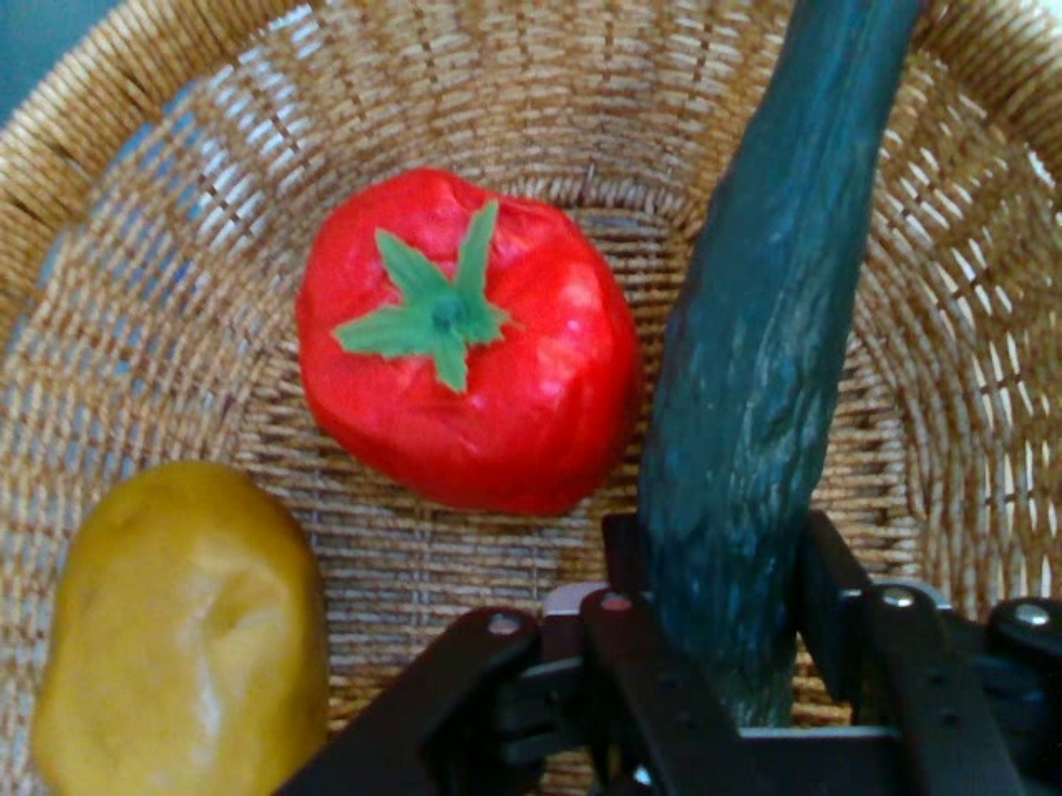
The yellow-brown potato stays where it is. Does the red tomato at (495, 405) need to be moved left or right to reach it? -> left
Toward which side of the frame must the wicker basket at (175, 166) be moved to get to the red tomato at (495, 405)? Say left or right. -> right
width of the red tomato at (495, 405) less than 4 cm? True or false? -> false
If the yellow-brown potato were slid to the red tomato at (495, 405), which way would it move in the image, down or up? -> up
